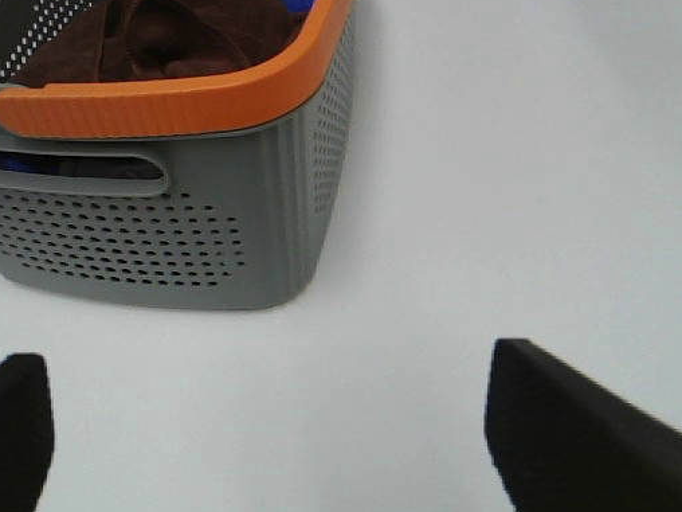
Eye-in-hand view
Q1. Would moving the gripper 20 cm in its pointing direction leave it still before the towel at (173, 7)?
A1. Yes

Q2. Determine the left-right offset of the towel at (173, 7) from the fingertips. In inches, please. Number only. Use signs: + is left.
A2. 2.2

